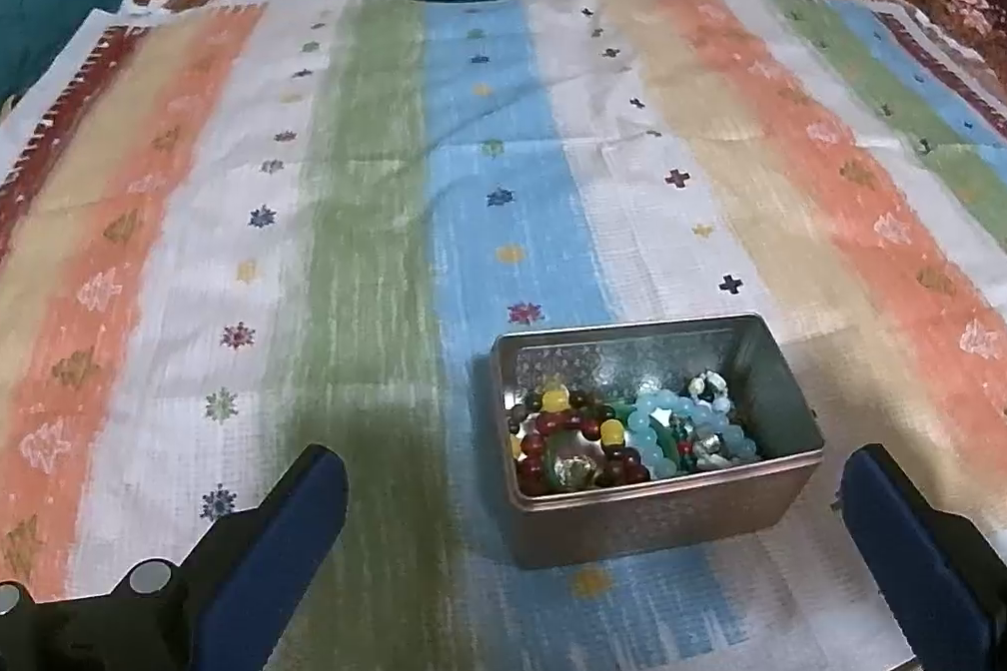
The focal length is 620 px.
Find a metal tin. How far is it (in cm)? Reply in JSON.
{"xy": [607, 360], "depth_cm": 31.6}
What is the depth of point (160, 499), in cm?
25.2
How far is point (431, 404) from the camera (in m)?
0.324
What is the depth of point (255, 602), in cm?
7.1
